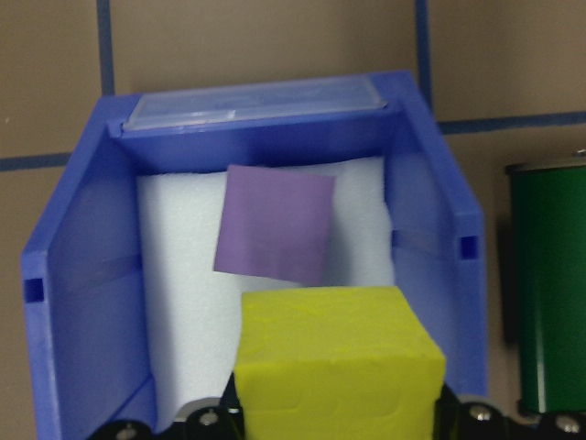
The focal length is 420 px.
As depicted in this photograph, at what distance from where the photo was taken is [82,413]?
0.21m

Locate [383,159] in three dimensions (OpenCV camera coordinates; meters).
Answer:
(0.059, -0.041, 0.289)

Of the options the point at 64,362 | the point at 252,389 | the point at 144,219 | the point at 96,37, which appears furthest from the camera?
the point at 96,37

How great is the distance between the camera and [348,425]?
0.395 ft

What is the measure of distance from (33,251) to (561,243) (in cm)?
28.6

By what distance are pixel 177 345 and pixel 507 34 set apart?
33.2 cm

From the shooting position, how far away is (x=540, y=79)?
32.2 cm

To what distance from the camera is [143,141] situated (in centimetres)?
25.6

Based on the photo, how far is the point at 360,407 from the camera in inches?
4.70

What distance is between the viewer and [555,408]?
259 mm

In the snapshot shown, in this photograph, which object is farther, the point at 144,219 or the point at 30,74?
the point at 30,74

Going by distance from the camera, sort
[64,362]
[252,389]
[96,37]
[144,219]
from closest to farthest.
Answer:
[252,389], [64,362], [144,219], [96,37]

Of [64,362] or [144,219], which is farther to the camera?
[144,219]

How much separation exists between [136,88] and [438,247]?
24.8cm

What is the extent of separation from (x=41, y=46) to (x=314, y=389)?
1.094ft

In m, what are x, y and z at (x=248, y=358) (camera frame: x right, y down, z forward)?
(-0.013, 0.039, 0.118)

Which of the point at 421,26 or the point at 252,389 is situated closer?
the point at 252,389

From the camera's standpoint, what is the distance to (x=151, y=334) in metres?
0.29

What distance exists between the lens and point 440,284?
0.21 m

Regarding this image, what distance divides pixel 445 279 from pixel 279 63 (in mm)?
206

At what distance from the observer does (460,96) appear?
0.32 meters

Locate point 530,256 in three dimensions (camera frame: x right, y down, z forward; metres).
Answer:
(0.144, 0.022, 0.260)

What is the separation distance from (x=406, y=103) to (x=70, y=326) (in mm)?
215
